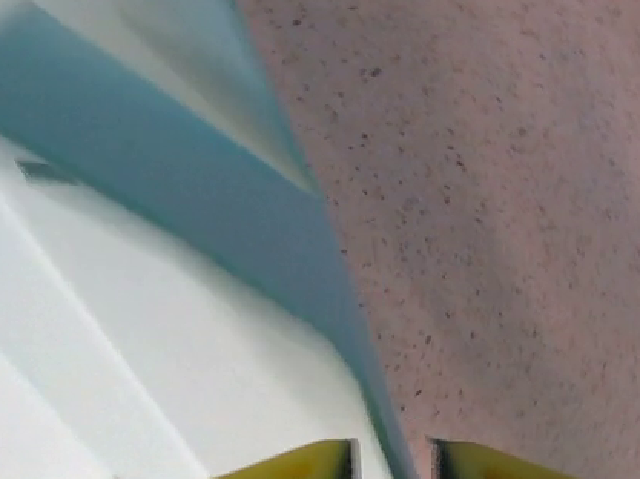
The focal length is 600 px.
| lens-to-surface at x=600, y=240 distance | 33 cm |
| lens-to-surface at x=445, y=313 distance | 31 cm |
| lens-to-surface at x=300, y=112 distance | 27 cm |
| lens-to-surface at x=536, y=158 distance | 31 cm |
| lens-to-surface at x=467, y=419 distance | 32 cm |
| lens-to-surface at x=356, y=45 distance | 27 cm |
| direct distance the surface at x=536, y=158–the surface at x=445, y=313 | 9 cm |
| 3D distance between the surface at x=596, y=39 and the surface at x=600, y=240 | 11 cm |
